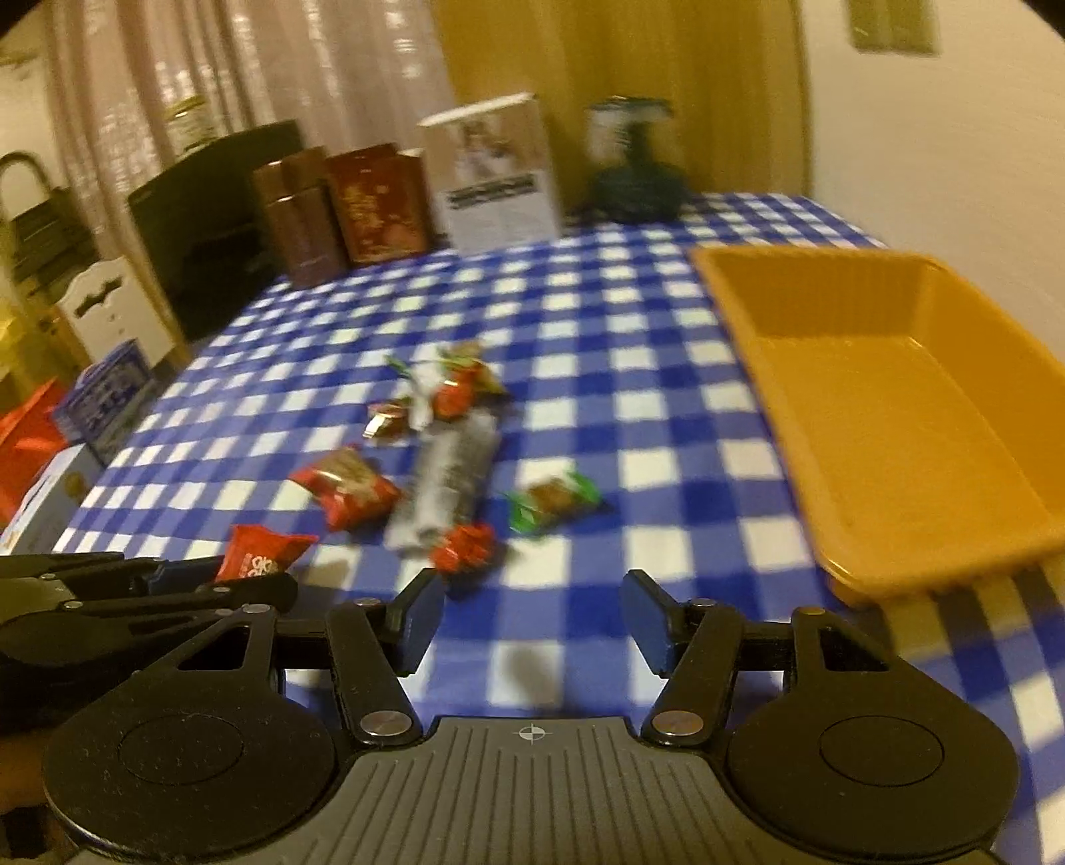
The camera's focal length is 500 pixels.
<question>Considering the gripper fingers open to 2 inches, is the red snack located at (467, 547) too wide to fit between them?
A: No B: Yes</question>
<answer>A</answer>
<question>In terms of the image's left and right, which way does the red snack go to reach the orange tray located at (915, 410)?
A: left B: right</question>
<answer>B</answer>
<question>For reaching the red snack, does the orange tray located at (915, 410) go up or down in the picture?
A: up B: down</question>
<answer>B</answer>
